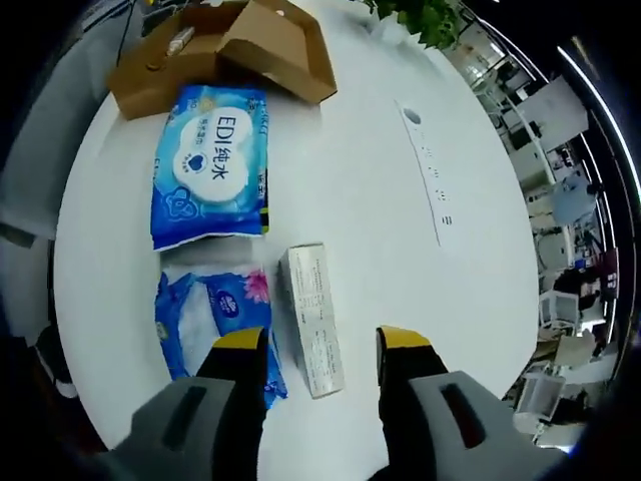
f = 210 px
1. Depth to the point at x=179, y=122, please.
Roughly 161 millimetres from the viewpoint.
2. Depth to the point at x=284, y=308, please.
Roughly 196 millimetres from the viewpoint.
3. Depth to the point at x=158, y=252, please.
Roughly 167 millimetres from the viewpoint.
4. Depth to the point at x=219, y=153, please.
Roughly 169 millimetres from the viewpoint.
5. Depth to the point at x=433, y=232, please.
Roughly 278 millimetres from the viewpoint.
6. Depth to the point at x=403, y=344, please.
Roughly 83 millimetres from the viewpoint.
